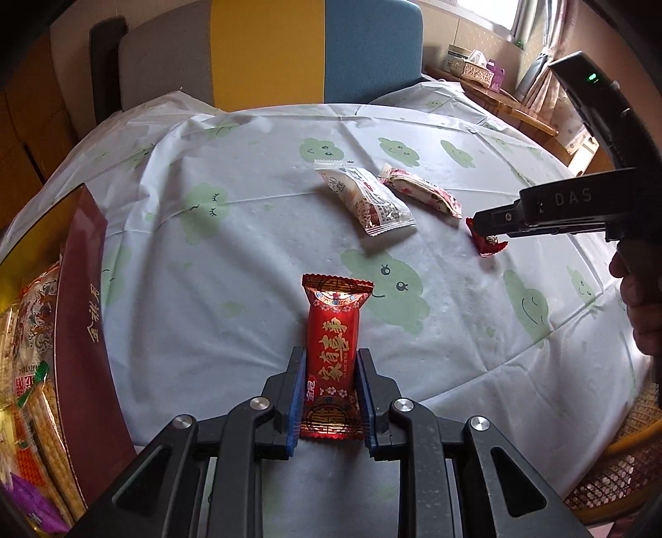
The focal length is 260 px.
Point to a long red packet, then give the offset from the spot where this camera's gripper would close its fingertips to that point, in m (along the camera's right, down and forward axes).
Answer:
[333,327], offset (0.002, -0.018, -0.018)

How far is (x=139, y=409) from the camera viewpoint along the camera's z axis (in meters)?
0.10

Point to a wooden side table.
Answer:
[497,95]

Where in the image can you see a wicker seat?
(621, 468)

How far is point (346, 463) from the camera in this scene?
0.320 feet

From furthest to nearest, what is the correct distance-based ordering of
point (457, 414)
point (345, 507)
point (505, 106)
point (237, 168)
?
point (505, 106) → point (237, 168) → point (457, 414) → point (345, 507)

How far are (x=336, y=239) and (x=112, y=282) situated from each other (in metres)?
0.17

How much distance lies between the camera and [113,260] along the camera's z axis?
0.15 m

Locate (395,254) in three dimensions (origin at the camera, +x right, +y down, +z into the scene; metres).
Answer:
(0.045, -0.023, 0.168)

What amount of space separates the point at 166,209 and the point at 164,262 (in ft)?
0.21

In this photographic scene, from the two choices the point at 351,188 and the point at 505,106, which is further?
the point at 505,106

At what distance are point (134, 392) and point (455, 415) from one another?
0.585ft

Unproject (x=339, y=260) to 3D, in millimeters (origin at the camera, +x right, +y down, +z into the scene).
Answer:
(7, -18, 160)

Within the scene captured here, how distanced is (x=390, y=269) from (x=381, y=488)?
0.13m

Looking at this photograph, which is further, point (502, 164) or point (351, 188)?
point (502, 164)

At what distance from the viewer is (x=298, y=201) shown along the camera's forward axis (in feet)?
0.61

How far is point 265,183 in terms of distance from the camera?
0.20m

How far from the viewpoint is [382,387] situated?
0.276ft

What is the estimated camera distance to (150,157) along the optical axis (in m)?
0.21

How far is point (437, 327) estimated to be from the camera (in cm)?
14.1
